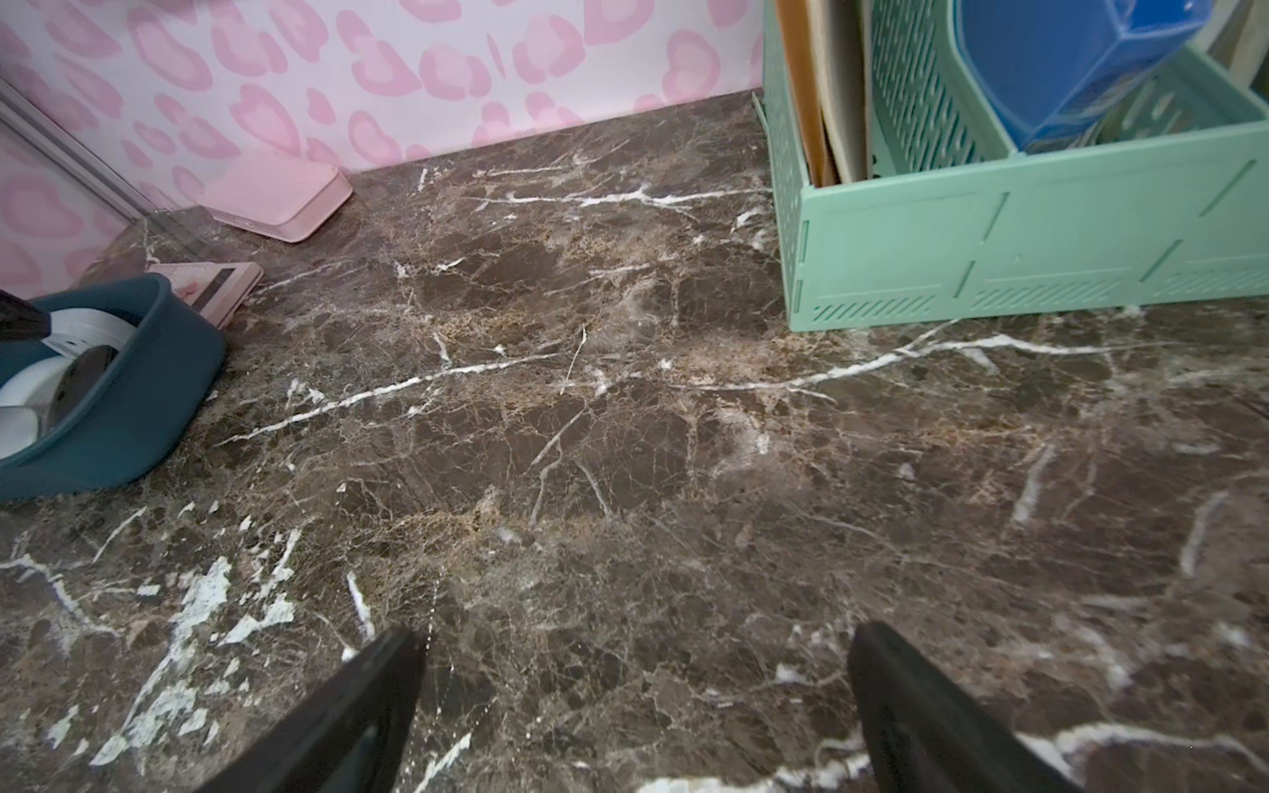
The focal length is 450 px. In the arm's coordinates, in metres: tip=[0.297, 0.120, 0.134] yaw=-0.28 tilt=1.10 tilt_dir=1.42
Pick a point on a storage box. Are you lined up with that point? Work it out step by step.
Storage box: at (137, 384)
Spot straight below the gripper: (699, 697)
Error right in the image ≈ -0.386 m
Error up in the image ≈ 0.179 m
Image right, in the arm's axes = (cos(yaw), sin(yaw)) = (cos(-0.28), sin(-0.28)) = (0.961, -0.276)
Image up, in the arm's axes = (-sin(yaw), cos(yaw)) = (0.276, 0.961)
Move = error right * image right + error up * image up = -0.386 * (0.961, -0.276) + 0.179 * (0.276, 0.961) = (-0.322, 0.279) m
Target = tip + move = (0.297, 0.120) + (-0.322, 0.279) = (-0.025, 0.399) m
Length of the move = sqrt((-0.322)^2 + 0.279^2) = 0.426 m
Lined up (within 0.02 m)? 0.426 >= 0.02, so no
